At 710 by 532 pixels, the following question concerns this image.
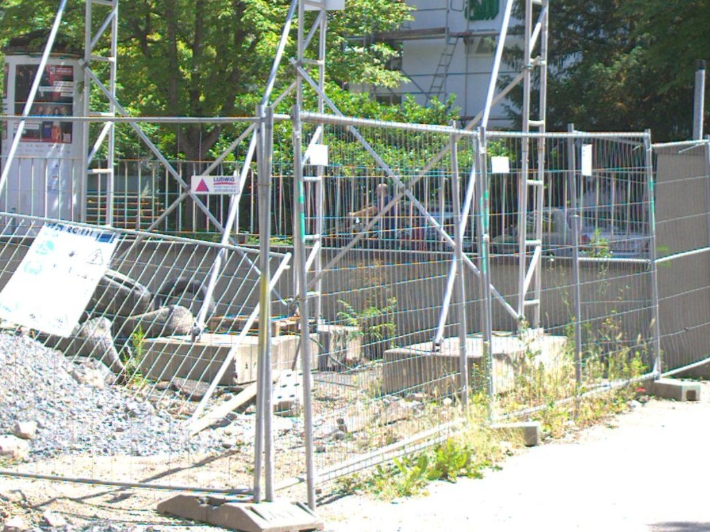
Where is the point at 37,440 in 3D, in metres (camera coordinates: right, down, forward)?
(-1.83, 1.00, 13.50)

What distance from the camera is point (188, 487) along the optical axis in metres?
12.4

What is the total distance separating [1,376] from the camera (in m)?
14.5

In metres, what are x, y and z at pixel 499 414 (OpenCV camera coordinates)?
(0.87, 0.89, 14.19)

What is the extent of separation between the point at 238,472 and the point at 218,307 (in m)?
8.48

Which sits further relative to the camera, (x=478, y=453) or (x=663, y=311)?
(x=663, y=311)

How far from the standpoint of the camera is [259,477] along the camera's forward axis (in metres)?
12.8

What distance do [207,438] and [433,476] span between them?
8.35 feet

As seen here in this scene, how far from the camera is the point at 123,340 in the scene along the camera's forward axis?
59.4ft

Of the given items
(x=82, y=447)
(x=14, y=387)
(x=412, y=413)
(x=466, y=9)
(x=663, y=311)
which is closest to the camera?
(x=82, y=447)

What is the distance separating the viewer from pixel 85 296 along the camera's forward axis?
18.4 meters

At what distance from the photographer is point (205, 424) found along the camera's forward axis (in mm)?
16259

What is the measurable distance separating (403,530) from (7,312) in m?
7.69

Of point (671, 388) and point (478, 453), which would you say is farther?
point (671, 388)

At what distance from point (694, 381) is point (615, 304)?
3.35 feet

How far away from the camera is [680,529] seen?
38.0 feet

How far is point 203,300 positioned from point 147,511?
9.73 metres

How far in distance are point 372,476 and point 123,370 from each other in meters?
6.00

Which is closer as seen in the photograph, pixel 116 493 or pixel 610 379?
pixel 116 493

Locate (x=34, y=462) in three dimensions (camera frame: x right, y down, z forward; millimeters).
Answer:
(-1798, 1095, 13165)

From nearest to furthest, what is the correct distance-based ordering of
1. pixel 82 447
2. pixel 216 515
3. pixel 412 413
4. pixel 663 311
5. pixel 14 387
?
pixel 216 515 → pixel 82 447 → pixel 14 387 → pixel 412 413 → pixel 663 311

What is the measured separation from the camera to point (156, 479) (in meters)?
12.5

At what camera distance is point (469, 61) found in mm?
57805
